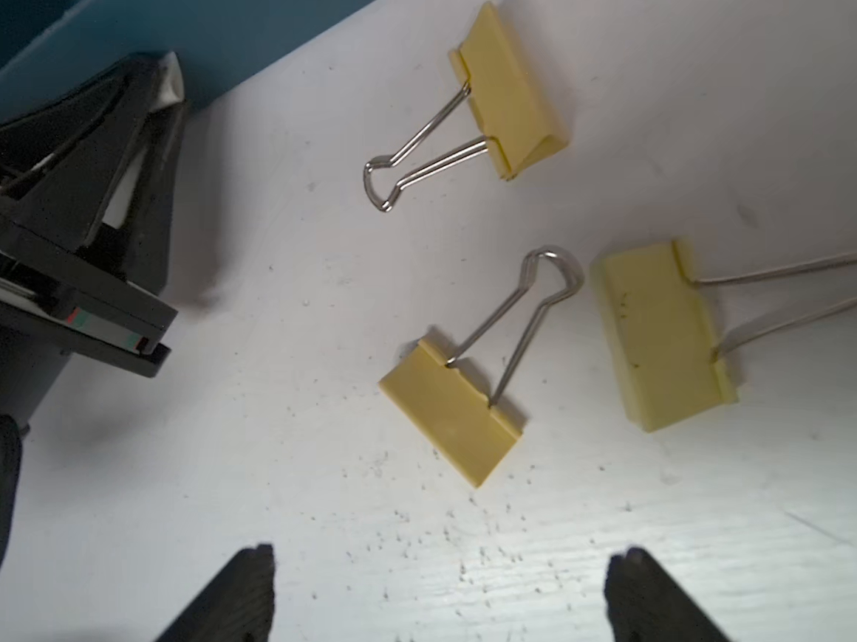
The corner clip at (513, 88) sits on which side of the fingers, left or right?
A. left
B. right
B
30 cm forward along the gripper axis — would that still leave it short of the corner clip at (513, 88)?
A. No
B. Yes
A
